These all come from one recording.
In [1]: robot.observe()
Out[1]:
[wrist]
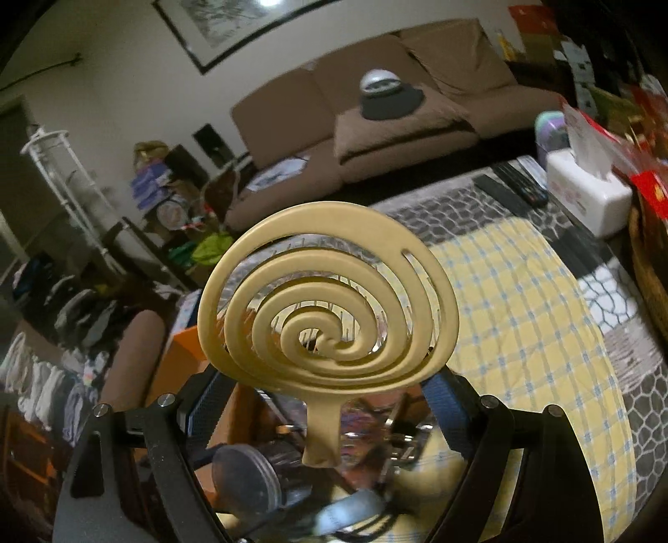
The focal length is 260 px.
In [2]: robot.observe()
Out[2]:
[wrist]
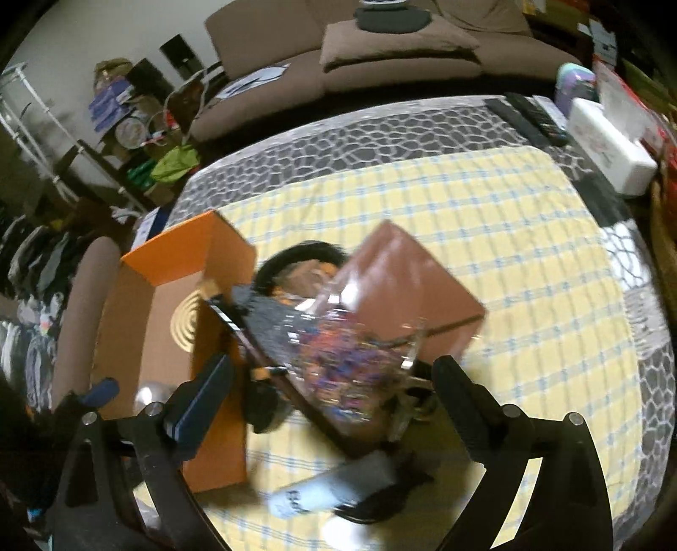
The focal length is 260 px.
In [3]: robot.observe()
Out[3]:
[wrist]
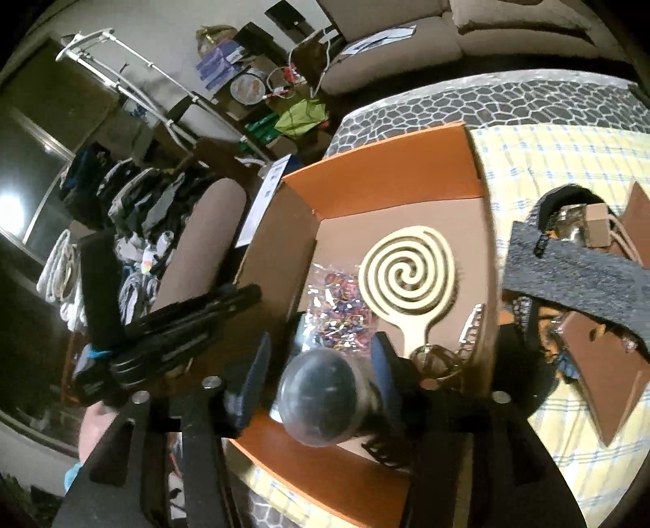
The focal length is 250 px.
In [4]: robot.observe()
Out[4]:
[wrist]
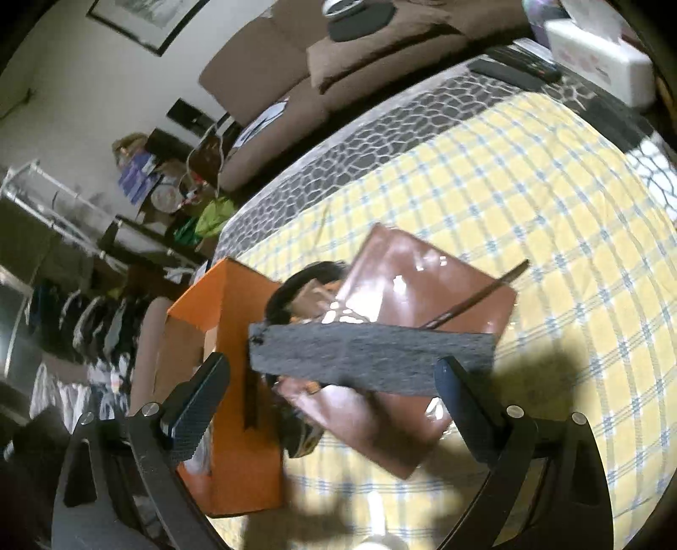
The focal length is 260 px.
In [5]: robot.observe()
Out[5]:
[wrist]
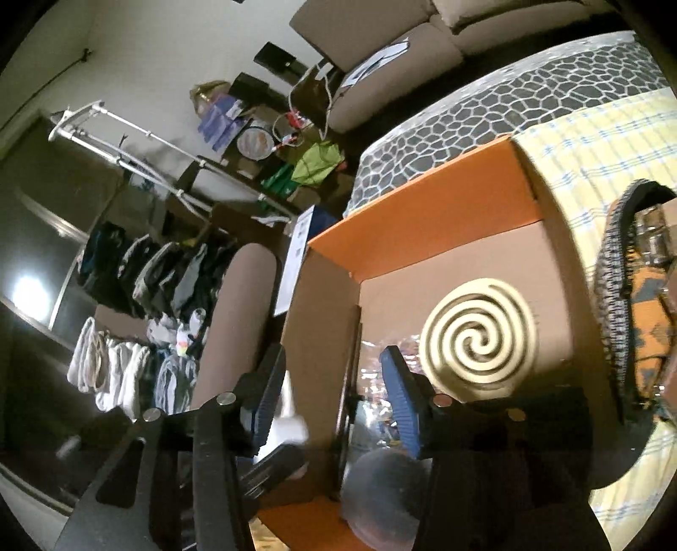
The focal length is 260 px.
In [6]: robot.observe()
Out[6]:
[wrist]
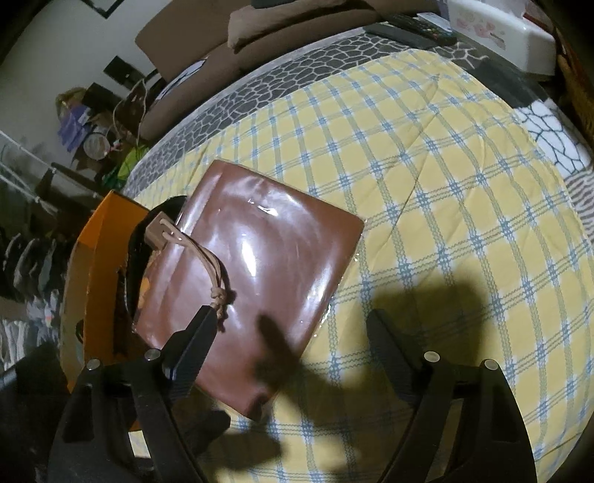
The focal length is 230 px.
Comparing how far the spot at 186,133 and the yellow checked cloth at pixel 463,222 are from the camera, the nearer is the yellow checked cloth at pixel 463,222.
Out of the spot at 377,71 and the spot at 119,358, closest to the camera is the spot at 119,358.
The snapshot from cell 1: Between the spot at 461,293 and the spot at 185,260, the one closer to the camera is the spot at 461,293.
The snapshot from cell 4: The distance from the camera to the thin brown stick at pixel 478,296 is 0.18 meters.
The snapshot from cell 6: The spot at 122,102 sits 0.75 meters from the camera.
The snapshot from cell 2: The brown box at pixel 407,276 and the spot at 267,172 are 0.35 meters apart.
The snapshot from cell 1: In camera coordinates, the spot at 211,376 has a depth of 0.09 meters.
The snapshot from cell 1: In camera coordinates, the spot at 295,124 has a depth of 1.34 meters.
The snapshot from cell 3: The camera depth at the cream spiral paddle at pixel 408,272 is 0.20 meters.
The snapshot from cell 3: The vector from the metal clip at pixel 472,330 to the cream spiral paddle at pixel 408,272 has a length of 0.08 meters.
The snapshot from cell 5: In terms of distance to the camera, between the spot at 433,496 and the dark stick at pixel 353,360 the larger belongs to the dark stick at pixel 353,360.
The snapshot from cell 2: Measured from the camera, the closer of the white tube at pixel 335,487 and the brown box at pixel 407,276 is the white tube.
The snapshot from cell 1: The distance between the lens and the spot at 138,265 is 1.41 meters.
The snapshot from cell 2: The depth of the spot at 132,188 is 1.00 meters.
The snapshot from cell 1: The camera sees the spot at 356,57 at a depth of 1.07 meters.
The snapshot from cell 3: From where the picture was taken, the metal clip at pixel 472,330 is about 0.18 meters away.
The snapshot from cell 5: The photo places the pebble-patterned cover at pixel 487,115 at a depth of 0.27 meters.
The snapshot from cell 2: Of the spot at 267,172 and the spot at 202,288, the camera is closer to the spot at 202,288.
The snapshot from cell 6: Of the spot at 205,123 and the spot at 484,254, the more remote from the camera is the spot at 205,123.
